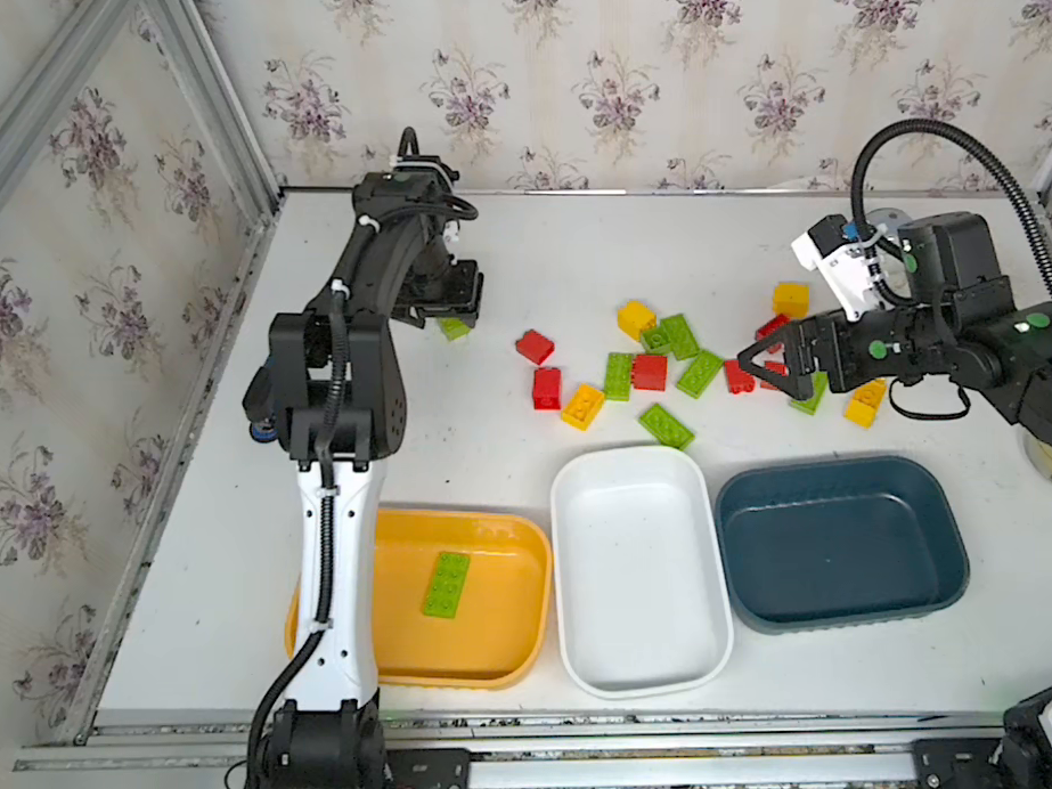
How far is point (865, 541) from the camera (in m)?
0.93
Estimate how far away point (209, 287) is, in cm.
113.0
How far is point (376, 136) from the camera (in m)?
1.21
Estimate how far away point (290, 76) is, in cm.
115.5
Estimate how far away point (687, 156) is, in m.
1.26
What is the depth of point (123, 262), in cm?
94.4
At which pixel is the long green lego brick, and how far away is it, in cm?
(449, 570), 86.7 cm
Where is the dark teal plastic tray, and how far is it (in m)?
(825, 542), 0.916 m
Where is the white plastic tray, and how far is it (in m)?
(643, 600), 0.856 m
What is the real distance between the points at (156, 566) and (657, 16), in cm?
86.8
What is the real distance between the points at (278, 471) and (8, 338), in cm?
32.2
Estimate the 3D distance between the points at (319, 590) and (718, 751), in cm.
40.0
